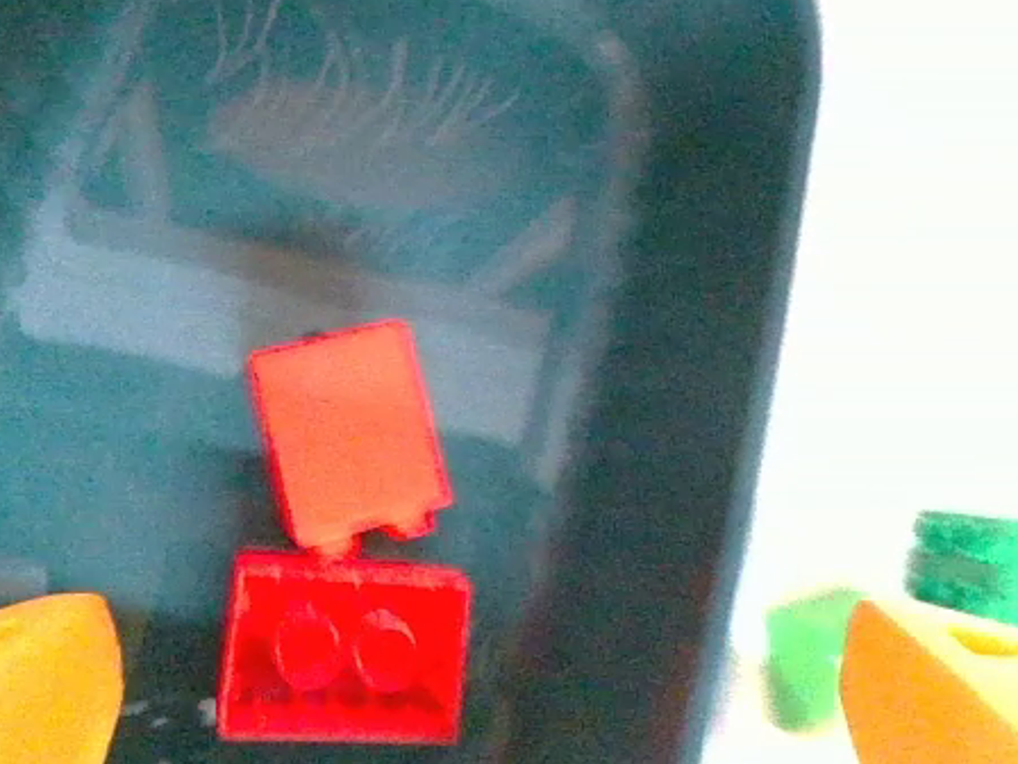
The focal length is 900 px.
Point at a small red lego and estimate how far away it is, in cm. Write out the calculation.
Position in the image: (341, 651)
Opposite edges: (225, 643), (465, 661)
Size in the image = √((465 − 225)² + (661 − 643)²) = 241 px
Physical size ≈ 4.9 cm
Depth = focal length × physical size / size in the image = 900 × 4.9 / 241 = 18.3 cm
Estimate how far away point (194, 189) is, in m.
0.211
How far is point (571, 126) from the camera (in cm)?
24.2
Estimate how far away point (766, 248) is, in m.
0.186
